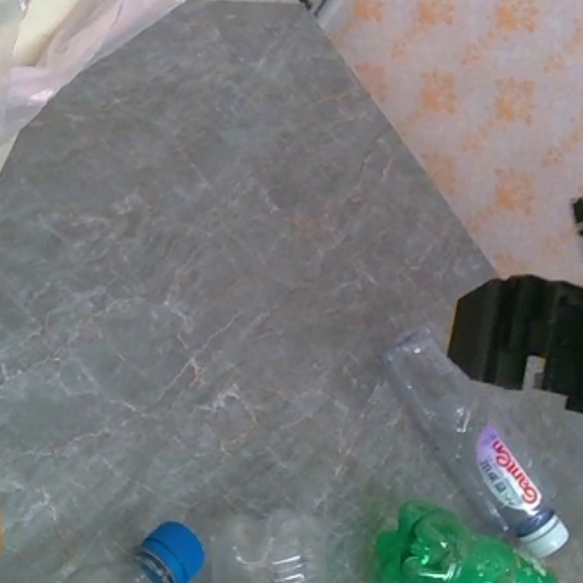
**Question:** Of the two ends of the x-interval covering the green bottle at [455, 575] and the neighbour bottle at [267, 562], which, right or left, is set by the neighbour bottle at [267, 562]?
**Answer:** Left

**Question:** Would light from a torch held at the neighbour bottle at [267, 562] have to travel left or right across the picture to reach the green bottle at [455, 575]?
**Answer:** Right

